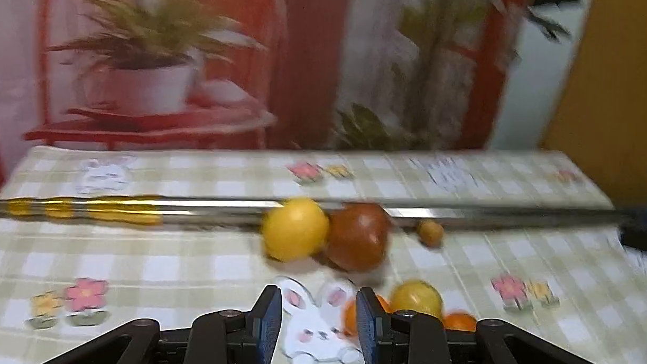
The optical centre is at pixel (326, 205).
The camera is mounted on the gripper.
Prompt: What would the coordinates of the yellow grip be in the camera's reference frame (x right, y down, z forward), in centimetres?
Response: (-19.5, 0.7, 36.4)

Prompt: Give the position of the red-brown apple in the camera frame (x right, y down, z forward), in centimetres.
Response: (3.8, 3.1, 33.6)

